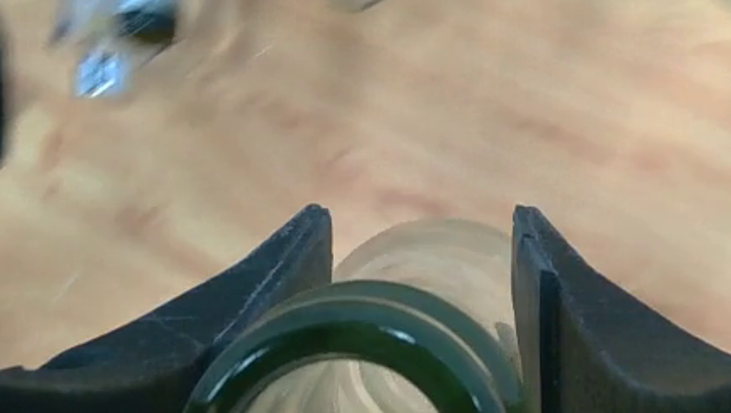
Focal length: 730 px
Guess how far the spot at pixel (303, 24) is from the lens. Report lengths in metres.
0.50 metres.
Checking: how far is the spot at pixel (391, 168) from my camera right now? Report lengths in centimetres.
46 centimetres.
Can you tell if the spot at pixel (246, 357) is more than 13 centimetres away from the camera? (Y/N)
N.
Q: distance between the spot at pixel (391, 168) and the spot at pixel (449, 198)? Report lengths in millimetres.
42 millimetres.
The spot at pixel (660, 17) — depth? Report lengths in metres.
0.43 metres.
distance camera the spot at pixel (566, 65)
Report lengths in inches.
17 inches.
